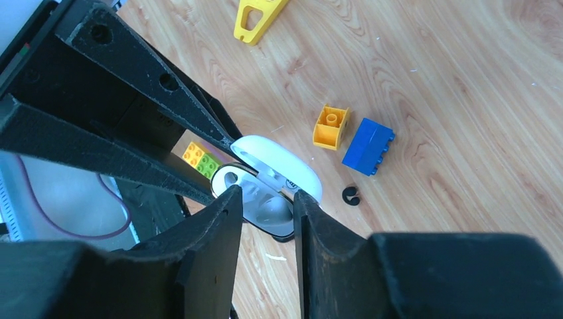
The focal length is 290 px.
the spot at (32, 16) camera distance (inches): 4.5
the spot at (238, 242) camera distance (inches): 5.0
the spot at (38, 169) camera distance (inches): 25.8
